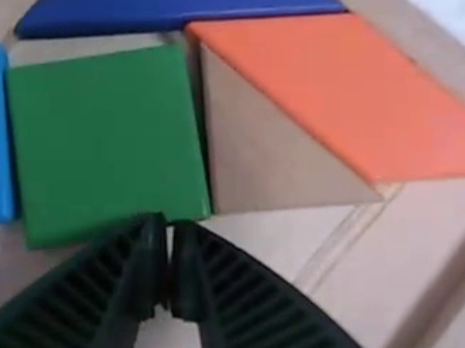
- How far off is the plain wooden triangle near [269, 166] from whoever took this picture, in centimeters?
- around 12.4 centimeters
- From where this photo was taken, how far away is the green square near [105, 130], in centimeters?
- around 12.1 centimeters
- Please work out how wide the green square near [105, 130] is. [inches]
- around 1.3 inches
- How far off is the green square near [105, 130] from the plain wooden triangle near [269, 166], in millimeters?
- around 32 millimeters
